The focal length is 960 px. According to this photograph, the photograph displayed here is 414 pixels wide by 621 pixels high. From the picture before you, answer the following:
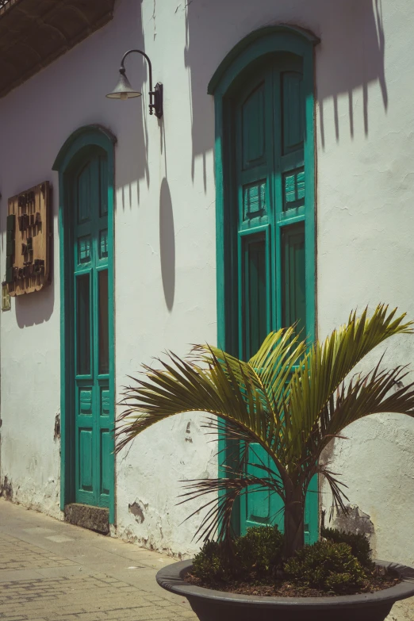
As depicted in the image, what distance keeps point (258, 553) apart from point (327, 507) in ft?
5.31

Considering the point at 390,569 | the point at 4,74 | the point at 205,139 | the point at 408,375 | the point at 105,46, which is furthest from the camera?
the point at 4,74

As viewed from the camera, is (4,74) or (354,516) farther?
(4,74)

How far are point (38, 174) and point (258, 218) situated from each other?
4330mm

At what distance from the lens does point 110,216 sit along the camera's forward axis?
862 centimetres

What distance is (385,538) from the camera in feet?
17.1

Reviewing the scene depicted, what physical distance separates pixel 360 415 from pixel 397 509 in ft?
3.44

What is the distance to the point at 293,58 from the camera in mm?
6312

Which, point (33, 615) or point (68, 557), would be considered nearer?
point (33, 615)

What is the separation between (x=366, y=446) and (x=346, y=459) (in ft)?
0.59

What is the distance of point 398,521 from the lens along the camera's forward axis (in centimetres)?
510

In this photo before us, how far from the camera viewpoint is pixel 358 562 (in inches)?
157

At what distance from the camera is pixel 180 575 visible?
13.7ft

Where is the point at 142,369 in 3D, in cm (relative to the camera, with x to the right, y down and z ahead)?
(-54, 49, 800)

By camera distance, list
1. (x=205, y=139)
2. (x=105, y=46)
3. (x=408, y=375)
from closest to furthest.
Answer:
(x=408, y=375)
(x=205, y=139)
(x=105, y=46)

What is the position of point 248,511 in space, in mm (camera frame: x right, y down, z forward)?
(289, 1393, 6656)

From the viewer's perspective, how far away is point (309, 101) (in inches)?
235

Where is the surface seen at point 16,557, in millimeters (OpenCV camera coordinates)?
(-1486, 1928, 7469)

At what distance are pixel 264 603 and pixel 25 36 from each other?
25.8 ft

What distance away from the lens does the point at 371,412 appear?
170 inches

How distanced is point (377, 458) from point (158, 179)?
11.3 feet

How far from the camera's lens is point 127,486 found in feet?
26.9

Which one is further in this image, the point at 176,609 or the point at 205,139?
the point at 205,139
